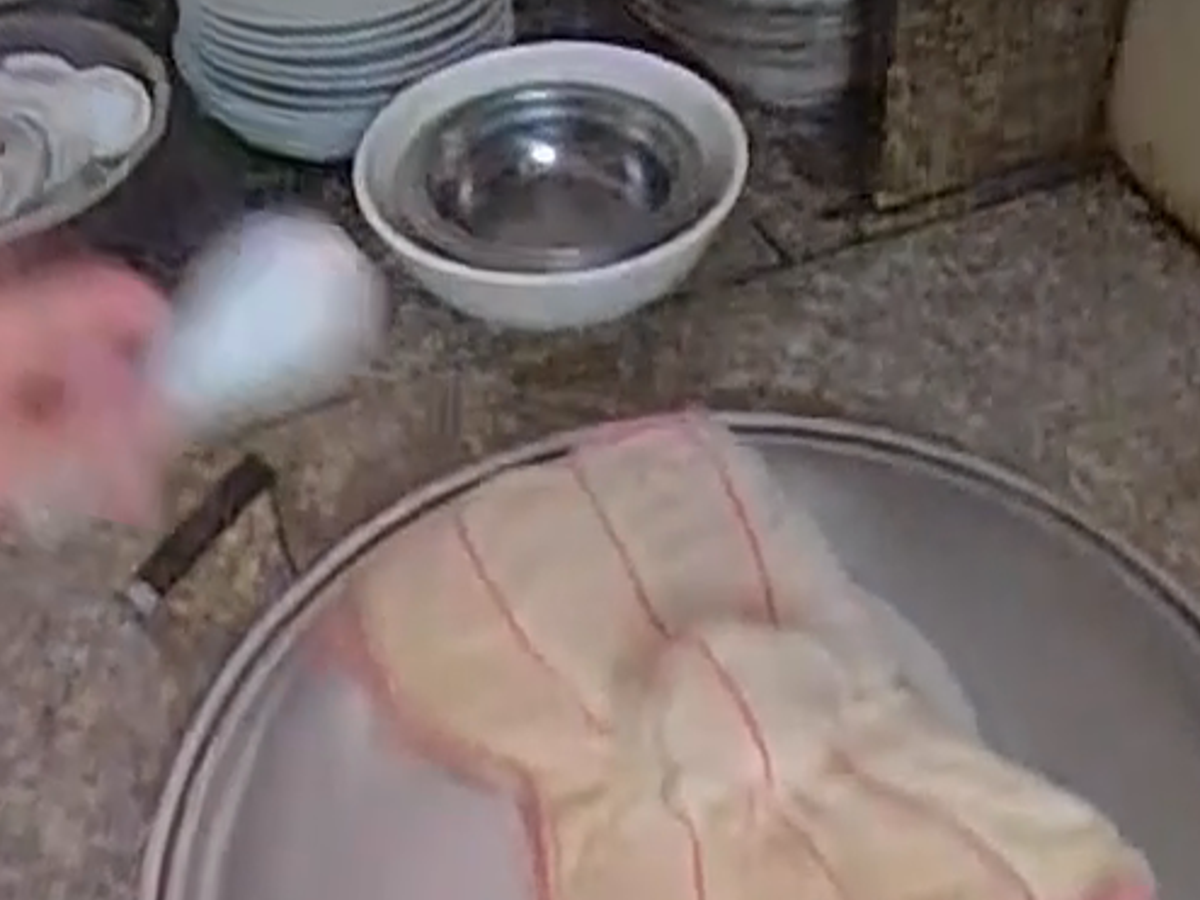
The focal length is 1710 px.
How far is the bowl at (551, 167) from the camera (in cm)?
78.9
